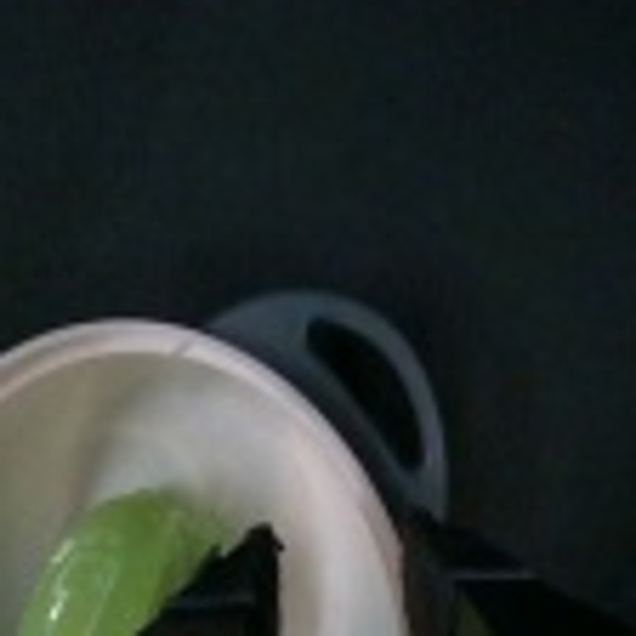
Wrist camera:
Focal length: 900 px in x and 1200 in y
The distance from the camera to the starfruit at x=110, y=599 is 18 centimetres.
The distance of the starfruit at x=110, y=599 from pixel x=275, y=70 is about 9 centimetres.
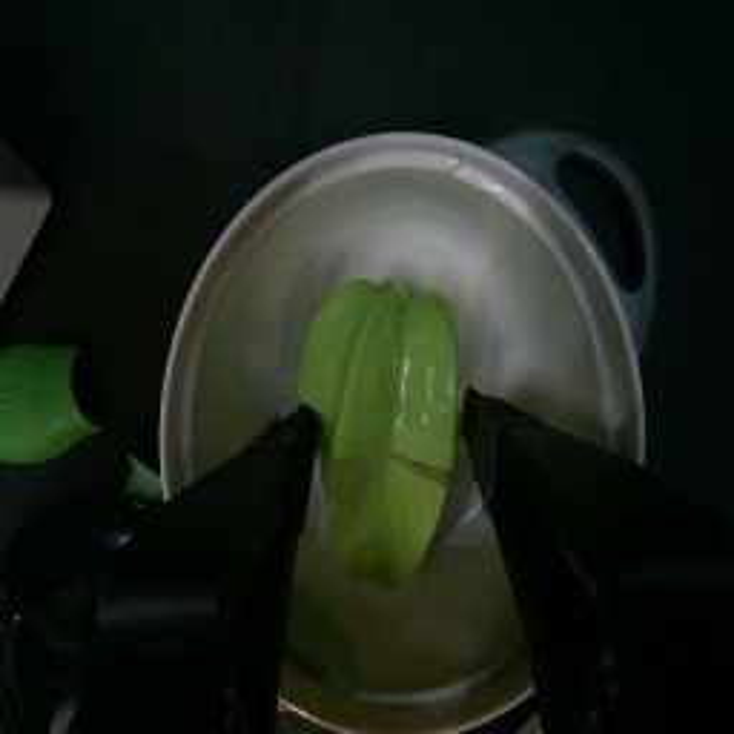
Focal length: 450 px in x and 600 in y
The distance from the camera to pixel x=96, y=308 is 15 centimetres.
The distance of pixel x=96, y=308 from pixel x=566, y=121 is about 16 centimetres.
